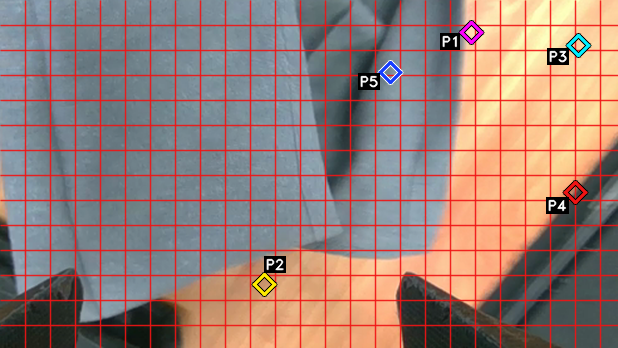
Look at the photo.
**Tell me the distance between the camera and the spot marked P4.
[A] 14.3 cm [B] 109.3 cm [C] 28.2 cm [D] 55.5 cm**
C

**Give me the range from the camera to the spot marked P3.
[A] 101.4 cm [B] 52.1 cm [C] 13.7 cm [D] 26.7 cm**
D

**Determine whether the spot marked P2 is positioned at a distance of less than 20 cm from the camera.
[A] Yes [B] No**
B

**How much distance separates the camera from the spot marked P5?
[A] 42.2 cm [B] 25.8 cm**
B

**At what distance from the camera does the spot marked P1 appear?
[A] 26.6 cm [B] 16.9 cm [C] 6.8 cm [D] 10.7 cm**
A

